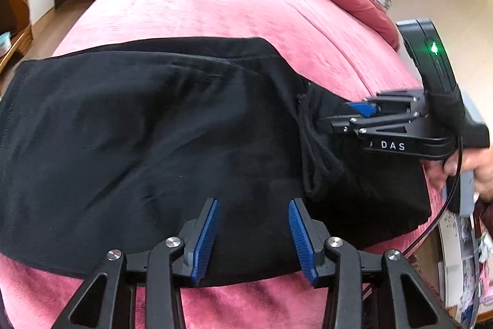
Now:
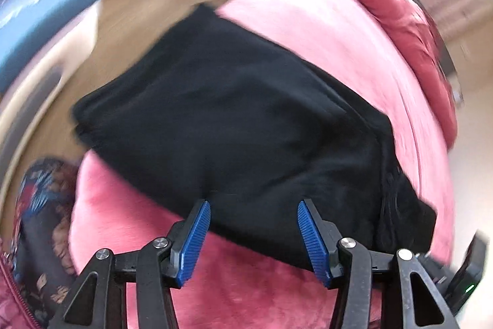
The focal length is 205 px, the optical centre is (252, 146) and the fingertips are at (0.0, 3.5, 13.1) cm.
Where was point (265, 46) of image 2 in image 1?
[79, 58]
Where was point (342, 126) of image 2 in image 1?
[181, 86]
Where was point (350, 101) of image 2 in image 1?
[196, 50]
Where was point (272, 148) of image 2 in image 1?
[88, 158]
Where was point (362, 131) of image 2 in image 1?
[222, 74]
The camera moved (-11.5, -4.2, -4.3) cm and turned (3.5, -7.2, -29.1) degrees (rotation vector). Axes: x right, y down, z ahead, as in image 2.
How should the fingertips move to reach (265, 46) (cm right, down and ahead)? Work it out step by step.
Match in image 1: (79, 58)
Lens distortion: too large to triangulate
Depth ≈ 21.9 cm
Right of the camera ≈ 1.6 cm
Down from the camera ≈ -11.6 cm
Offset = (right, down, depth) - fingertips = (1.6, -11.6, 21.9) - (0.0, 3.5, 13.1) = (1.6, -15.1, 8.8) cm
Would the fingertips close on that exact spot? no
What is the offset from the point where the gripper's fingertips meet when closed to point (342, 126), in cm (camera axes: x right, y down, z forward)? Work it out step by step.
Match in image 1: (181, 86)
Lens distortion: too large to triangulate
Depth ≈ 23.6 cm
Right of the camera ≈ 11.1 cm
Down from the camera ≈ -2.4 cm
Offset = (right, down, depth) - fingertips = (11.1, -2.4, 23.6) - (0.0, 3.5, 13.1) = (11.1, -5.9, 10.5) cm
Would the fingertips close on that exact spot? no
